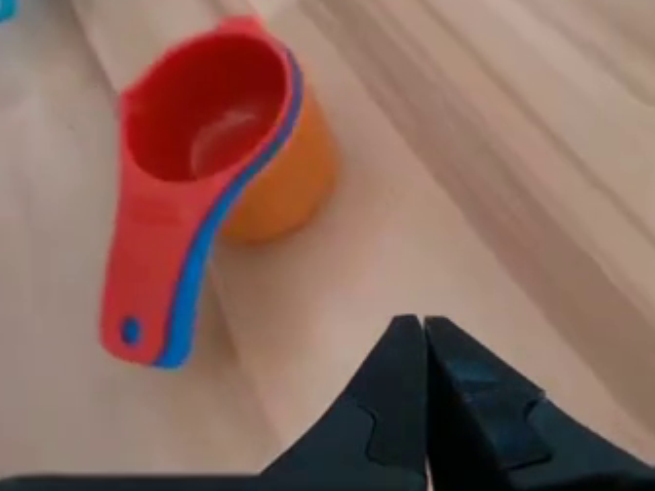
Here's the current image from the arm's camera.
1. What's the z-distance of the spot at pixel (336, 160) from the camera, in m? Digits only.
0.291
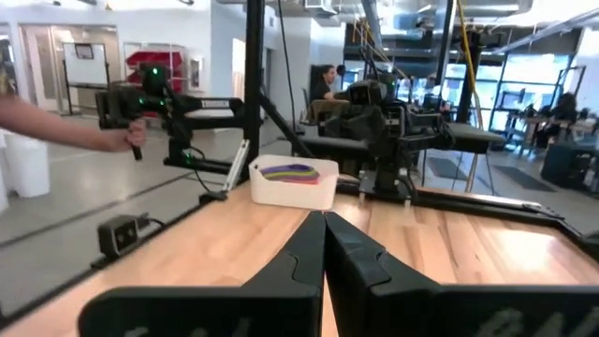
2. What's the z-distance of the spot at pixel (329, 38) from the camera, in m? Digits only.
5.001
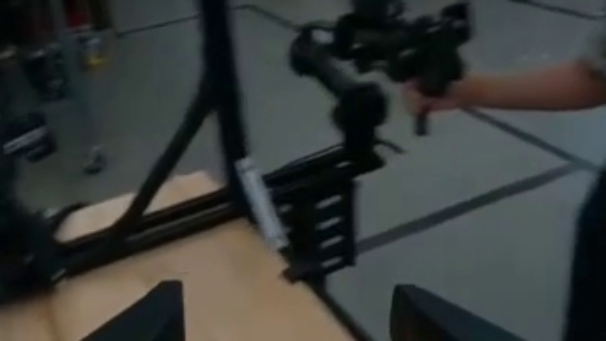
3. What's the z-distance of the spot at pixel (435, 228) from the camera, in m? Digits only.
2.367
